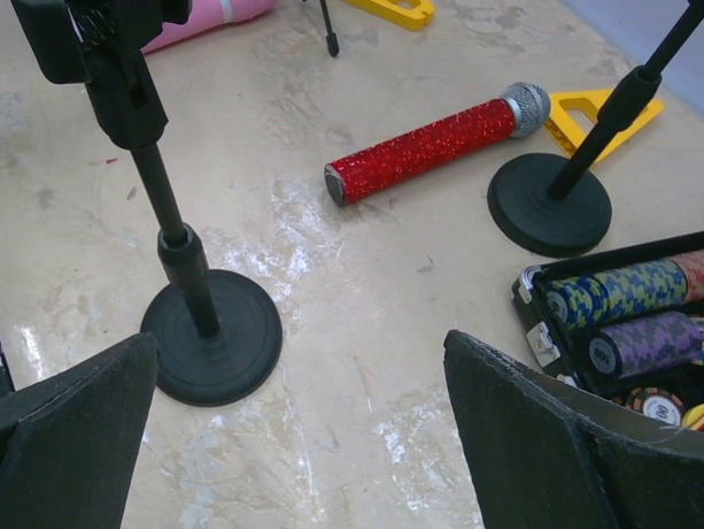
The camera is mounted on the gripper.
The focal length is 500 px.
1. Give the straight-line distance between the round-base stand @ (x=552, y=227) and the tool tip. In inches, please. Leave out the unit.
14.5
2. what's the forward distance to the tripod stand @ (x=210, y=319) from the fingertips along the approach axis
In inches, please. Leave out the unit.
5.4
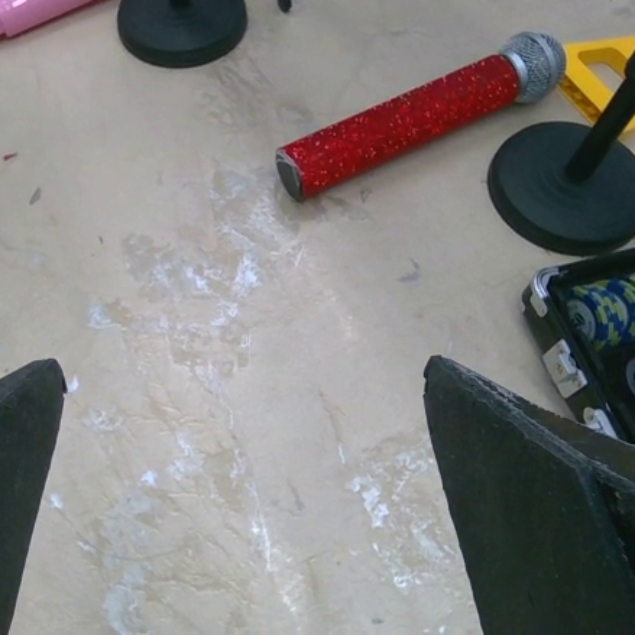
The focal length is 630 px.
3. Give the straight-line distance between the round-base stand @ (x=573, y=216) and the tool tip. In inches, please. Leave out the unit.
14.2
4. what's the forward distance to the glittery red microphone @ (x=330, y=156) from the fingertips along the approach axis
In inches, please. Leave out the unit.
10.9
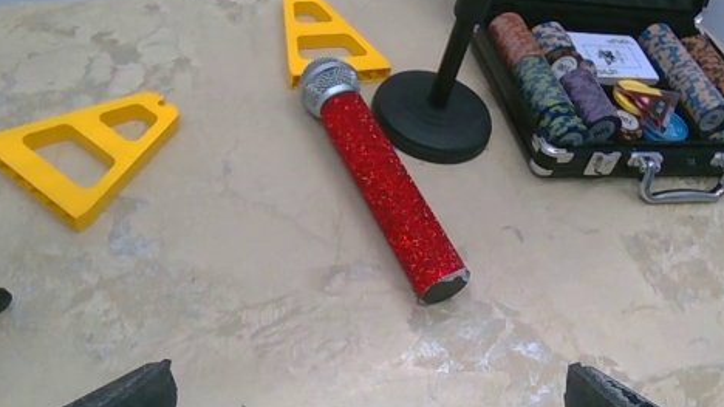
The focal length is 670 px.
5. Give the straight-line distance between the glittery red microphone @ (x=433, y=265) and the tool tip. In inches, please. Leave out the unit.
12.2
